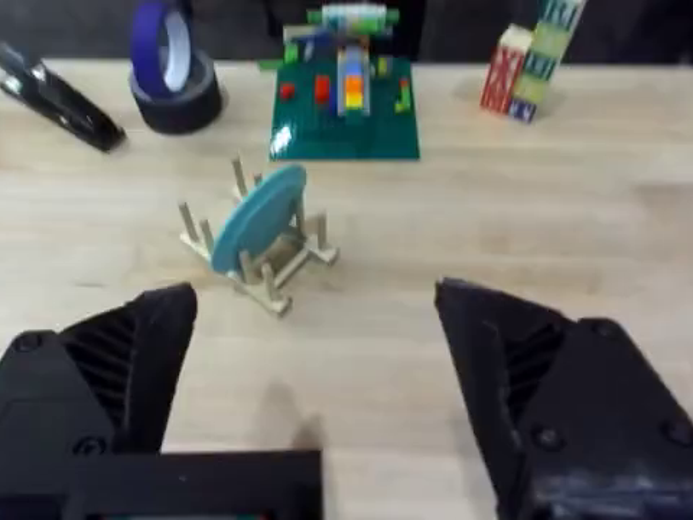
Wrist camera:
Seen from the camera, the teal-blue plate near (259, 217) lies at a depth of 404 mm.
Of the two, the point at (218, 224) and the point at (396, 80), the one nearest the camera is the point at (218, 224).
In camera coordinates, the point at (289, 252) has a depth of 497 mm.
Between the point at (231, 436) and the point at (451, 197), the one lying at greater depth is the point at (451, 197).
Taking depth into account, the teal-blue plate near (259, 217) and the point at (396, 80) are 303 mm apart.
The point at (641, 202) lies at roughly 539 mm from the camera.
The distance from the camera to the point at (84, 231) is 507 mm.
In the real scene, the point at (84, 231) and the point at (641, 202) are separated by 551 mm, point to point.
